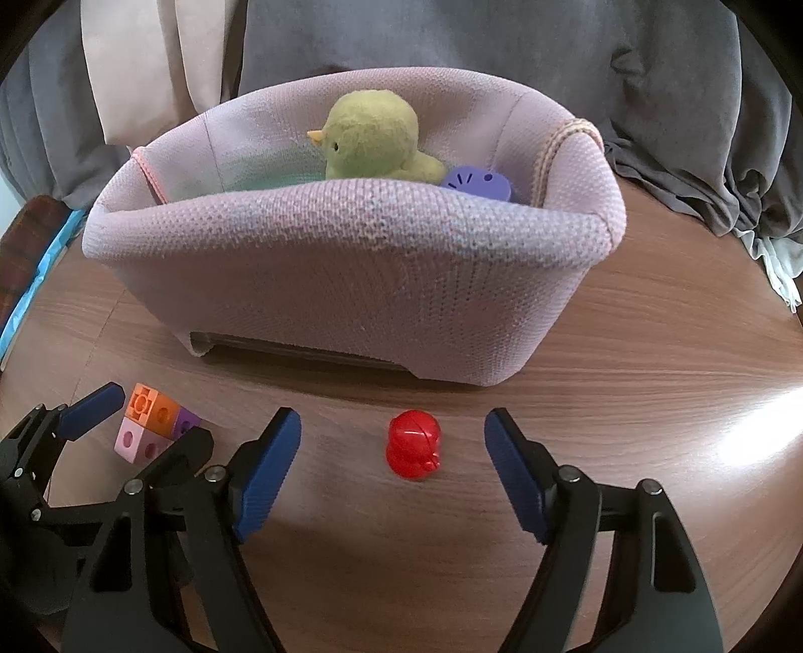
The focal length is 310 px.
[request] Would the small red toy located at (414, 434) have a bigger row number than the purple toy located at (478, 182) in an image array where row 0 is the top?
A) no
B) yes
[reply] B
[request] If you rotated this photo by 180 degrees, would the small red toy located at (414, 434) be the lower of the two, compared with the green plush bird located at (369, 134)?
A) no
B) yes
[reply] A
